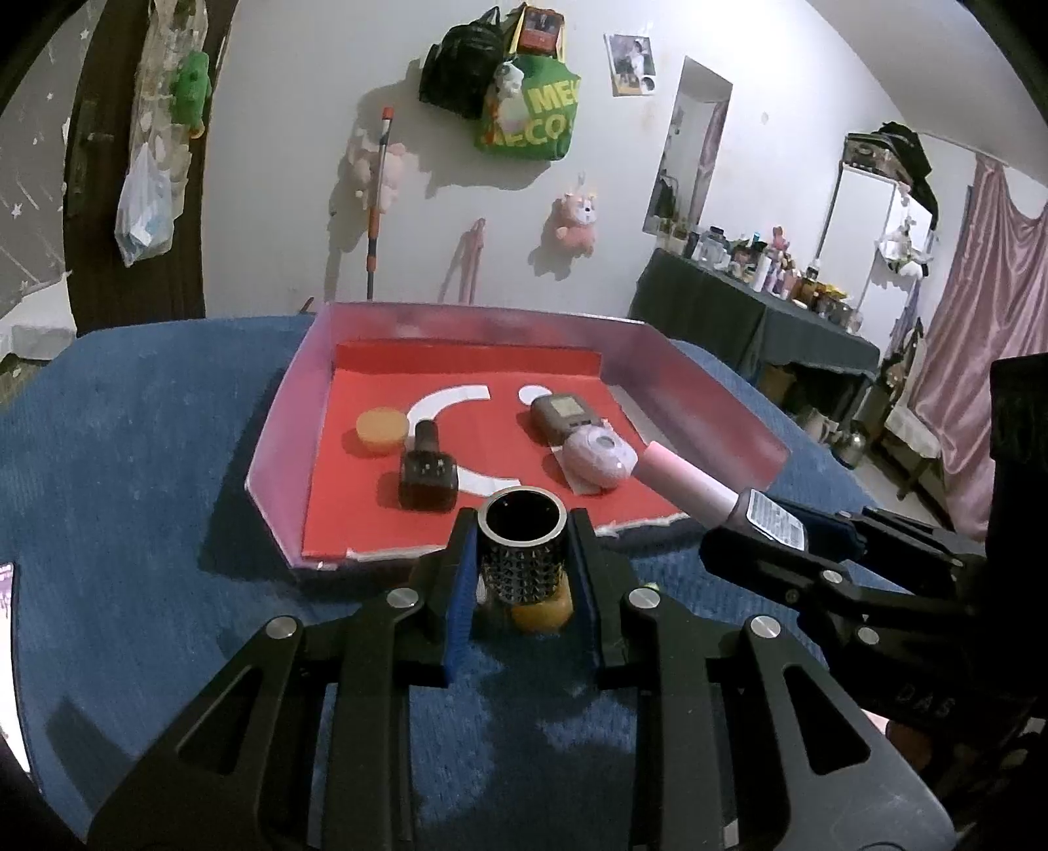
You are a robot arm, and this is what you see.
If the red-floored cardboard tray at <707, 386> swapped spots with whatever lies at the centre of the frame, would the centre item head right or left?
right

Starting at the camera, which would the arm touch after the longer straight move, the studded black-and-silver cylinder at <521, 553> or the black bottle at <427, 472>?
the black bottle

If the camera may only move in a straight line, which of the black bottle at <427, 472> or the studded black-and-silver cylinder at <521, 553> is the longer trip to bump?
the black bottle

